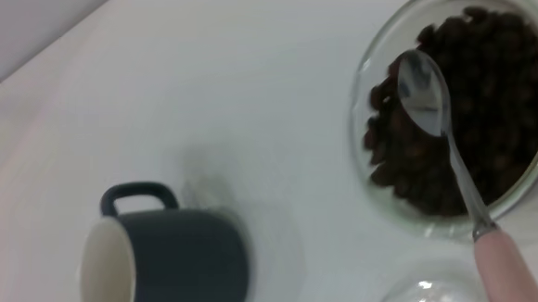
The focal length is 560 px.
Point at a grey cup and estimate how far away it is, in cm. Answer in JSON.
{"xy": [167, 274], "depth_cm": 33.9}
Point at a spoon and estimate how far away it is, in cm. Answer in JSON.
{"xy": [436, 108], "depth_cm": 20.5}
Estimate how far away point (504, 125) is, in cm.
20.1
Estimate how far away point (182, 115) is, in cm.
45.8
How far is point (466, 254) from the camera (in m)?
0.274
